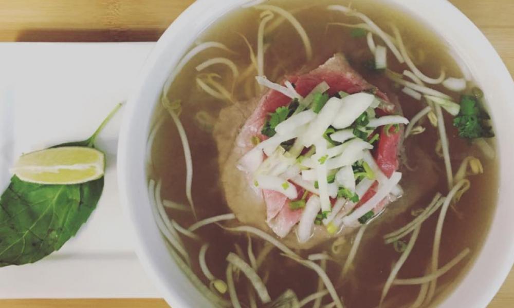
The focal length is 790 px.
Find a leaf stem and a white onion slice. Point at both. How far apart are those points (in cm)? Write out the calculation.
Leaf stem: pixel (102, 126), depth ≈ 40.8 cm
White onion slice: pixel (374, 199), depth ≈ 38.0 cm
Offset in the image plane ≈ 14.0 cm
Depth offset = 40.8 − 38.0 = 2.8 cm
Distance = √(offset in the image plane² + depth offset²) = √(14.0² + 2.8²) = 14.3 cm
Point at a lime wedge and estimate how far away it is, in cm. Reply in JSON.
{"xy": [61, 166], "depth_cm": 39.7}
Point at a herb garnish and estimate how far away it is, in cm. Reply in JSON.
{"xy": [472, 119], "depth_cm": 39.4}
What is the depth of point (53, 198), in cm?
40.5
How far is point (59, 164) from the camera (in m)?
0.40
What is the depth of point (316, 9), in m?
0.41
